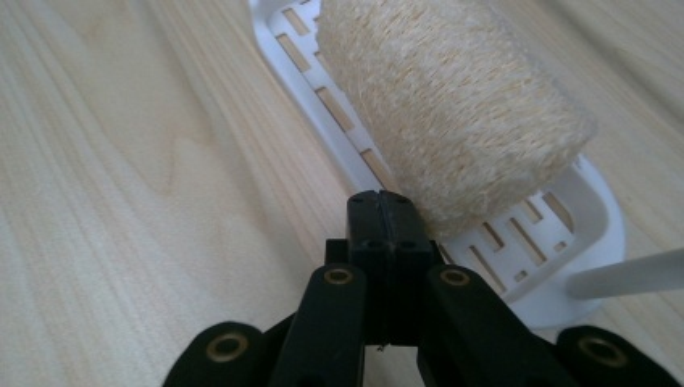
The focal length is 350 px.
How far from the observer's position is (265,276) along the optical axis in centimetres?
11.3

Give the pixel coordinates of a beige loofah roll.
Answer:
[452,113]

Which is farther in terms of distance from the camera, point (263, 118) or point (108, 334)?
point (263, 118)

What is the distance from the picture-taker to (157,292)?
0.111 m

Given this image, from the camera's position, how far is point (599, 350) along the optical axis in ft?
0.175

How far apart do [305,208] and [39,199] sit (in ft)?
0.302

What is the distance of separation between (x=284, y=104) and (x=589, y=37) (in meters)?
0.135

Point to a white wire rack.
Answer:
(565, 234)

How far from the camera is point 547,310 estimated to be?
96 mm

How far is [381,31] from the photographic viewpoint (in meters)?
0.099

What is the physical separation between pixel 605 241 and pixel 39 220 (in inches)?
7.16

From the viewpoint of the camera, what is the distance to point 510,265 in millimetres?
115

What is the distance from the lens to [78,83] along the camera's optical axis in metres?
0.137

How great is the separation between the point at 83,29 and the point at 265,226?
0.388ft

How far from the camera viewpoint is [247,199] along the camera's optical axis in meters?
0.122

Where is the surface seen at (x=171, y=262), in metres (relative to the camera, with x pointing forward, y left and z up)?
(0.114, 0.055, -0.023)

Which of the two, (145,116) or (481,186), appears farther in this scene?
(145,116)

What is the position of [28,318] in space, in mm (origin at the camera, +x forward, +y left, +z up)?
(107, 96, -39)

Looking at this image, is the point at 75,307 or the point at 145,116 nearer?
the point at 75,307
